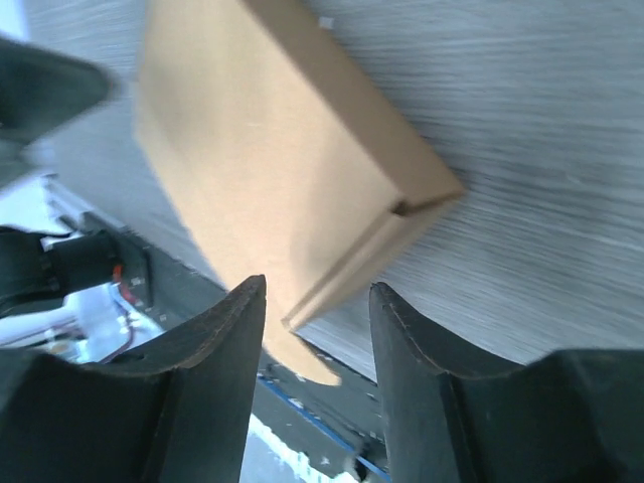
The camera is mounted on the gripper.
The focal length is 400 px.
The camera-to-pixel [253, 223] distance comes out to 18.8 centimeters.
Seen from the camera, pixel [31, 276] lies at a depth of 39.5 centimeters.
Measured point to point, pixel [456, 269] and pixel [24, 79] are 21.7 centimeters apart.
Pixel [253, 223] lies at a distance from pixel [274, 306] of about 4.1 centimeters.
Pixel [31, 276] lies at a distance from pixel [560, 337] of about 45.9 centimeters.
